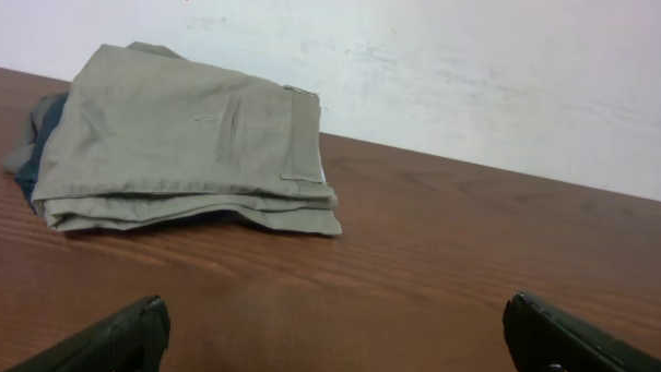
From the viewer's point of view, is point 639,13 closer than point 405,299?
No

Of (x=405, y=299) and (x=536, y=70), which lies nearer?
(x=405, y=299)

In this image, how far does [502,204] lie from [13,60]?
0.767 metres

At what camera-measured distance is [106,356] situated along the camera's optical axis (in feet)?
0.237

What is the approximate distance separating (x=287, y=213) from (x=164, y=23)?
0.362 metres

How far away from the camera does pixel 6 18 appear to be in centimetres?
50.8

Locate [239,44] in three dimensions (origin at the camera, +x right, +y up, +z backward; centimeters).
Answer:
(-13.5, 21.1, -53.0)

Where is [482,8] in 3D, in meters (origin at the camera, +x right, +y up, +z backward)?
(0.221, 0.259, -0.508)

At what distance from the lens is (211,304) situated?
0.921ft

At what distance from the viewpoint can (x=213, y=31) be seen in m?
0.519

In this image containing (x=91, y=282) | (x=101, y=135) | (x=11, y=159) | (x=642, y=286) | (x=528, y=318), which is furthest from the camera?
(x=642, y=286)

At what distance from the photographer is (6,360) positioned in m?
0.218

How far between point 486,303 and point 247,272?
0.234 meters

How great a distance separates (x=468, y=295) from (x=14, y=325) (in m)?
0.366

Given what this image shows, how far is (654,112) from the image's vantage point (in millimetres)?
592

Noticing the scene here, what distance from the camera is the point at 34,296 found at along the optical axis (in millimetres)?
257

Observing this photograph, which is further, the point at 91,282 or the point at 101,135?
the point at 101,135

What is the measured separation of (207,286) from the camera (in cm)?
29.5

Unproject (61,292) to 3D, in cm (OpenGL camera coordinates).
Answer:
(-19.8, -7.9, -26.3)

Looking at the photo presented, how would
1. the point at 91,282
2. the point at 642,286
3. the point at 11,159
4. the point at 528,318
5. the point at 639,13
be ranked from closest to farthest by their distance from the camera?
the point at 528,318 < the point at 91,282 < the point at 11,159 < the point at 642,286 < the point at 639,13

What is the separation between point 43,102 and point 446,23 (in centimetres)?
52.8

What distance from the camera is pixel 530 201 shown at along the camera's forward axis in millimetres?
564

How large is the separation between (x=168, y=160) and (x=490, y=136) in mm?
518
